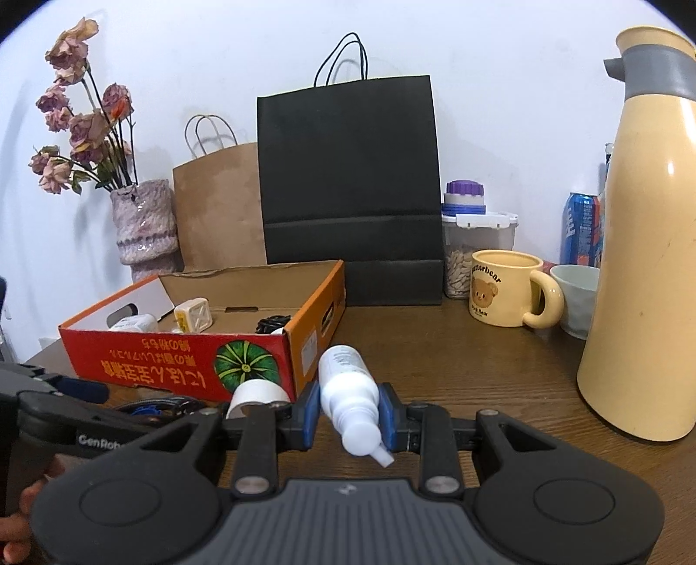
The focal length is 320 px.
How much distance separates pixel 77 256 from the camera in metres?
0.672

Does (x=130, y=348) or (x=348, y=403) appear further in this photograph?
(x=130, y=348)

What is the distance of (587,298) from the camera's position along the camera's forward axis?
27.6 cm

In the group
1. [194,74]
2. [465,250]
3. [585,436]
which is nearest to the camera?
[585,436]

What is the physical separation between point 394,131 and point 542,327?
30.4 cm

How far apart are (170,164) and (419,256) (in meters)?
0.529

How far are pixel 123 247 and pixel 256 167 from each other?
29.2 cm

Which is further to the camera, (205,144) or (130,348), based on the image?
(205,144)

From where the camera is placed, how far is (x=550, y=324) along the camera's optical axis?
0.314 m

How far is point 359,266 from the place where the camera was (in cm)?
44.7

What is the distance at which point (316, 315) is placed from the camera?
29.8cm

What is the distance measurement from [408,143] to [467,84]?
0.208 meters

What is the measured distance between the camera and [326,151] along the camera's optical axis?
39.9 cm

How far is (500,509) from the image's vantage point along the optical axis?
46 millimetres

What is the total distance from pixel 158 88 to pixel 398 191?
577 mm

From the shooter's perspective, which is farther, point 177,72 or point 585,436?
point 177,72

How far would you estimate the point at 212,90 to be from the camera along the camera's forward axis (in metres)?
0.471

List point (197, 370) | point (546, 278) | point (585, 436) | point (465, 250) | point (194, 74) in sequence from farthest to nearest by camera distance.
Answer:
point (194, 74), point (465, 250), point (546, 278), point (197, 370), point (585, 436)

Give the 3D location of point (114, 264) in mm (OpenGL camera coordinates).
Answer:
(-598, 126, -657)

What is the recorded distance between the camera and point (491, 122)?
435mm

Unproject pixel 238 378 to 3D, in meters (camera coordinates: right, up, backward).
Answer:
(-0.090, -0.052, -0.247)

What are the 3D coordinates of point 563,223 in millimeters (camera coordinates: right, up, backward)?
(386, 164, -475)

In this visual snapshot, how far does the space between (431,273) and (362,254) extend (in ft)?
0.323
